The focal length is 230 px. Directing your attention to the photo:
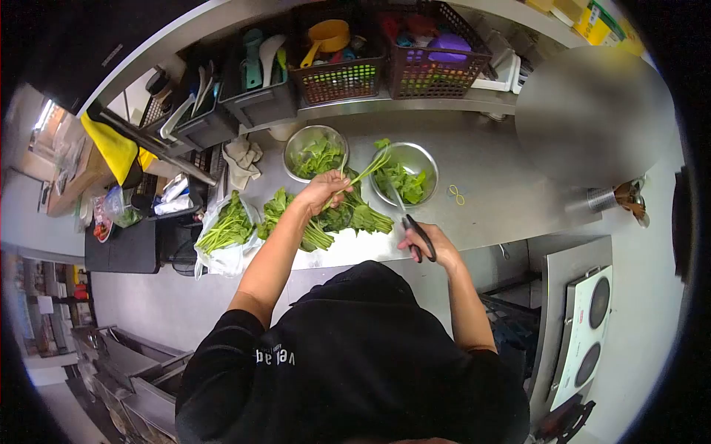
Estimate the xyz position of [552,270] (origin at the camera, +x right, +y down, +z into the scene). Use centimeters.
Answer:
(73.2, 15.8, 53.3)

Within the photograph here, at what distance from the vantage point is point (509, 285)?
4.493ft

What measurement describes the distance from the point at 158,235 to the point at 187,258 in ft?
0.812

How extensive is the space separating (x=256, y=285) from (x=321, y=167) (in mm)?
425

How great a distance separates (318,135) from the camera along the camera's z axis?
68.2cm

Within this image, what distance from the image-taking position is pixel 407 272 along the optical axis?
5.077ft

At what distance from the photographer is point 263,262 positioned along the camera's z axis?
0.386 meters

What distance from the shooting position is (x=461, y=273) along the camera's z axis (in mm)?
394

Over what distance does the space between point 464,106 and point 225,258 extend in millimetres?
948

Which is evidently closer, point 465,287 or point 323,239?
point 465,287

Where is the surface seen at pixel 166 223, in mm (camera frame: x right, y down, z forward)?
(-984, -10, 970)

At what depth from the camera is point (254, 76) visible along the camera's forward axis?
0.384 m

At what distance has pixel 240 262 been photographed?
60.8cm

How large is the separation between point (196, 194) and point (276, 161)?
306 millimetres

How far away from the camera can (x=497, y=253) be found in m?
1.298

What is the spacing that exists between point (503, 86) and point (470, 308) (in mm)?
517

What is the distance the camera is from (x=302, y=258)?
95.1 cm

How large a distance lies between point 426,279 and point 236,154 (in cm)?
129.6

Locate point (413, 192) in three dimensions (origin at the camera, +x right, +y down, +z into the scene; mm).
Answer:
(195, -92, 621)
